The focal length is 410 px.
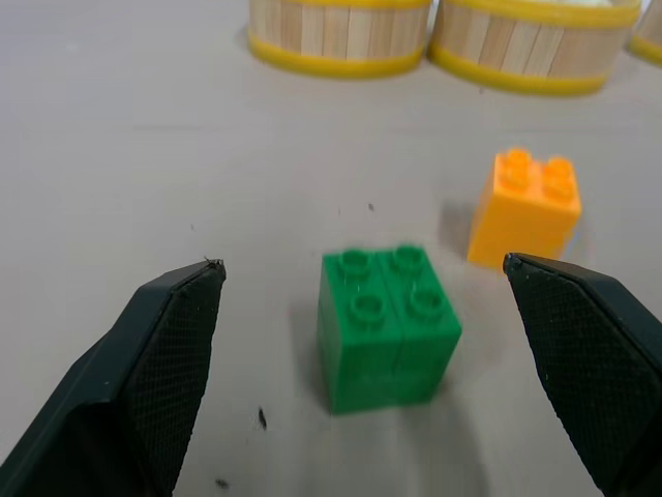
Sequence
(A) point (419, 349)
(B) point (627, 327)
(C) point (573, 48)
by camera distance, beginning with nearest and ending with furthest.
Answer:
(B) point (627, 327), (A) point (419, 349), (C) point (573, 48)

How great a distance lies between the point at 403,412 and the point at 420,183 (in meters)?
0.121

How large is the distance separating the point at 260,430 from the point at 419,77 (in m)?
0.300

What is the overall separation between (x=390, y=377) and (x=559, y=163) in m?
0.109

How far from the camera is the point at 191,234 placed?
6.60 inches

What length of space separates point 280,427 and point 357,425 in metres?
0.022

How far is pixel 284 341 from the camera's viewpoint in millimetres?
134

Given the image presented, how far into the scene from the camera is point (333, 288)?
0.363ft

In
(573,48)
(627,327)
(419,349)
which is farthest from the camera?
(573,48)

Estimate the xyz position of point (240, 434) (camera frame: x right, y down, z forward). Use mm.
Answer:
(-25, 52, 114)

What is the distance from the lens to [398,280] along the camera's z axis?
11.5 centimetres

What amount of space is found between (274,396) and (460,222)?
0.377 ft

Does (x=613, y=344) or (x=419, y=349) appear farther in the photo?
(x=419, y=349)

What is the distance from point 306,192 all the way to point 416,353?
110mm

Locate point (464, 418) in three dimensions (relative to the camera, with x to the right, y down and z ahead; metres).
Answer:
(0.040, 0.051, 0.122)

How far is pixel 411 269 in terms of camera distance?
0.377 ft

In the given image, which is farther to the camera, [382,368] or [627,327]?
[382,368]

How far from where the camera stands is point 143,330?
64mm

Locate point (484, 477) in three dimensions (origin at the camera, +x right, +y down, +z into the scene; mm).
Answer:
(42, 62, 110)

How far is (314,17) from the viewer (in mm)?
277

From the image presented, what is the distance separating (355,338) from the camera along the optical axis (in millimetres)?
100

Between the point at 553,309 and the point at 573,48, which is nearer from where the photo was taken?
the point at 553,309

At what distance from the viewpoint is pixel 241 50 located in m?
0.340
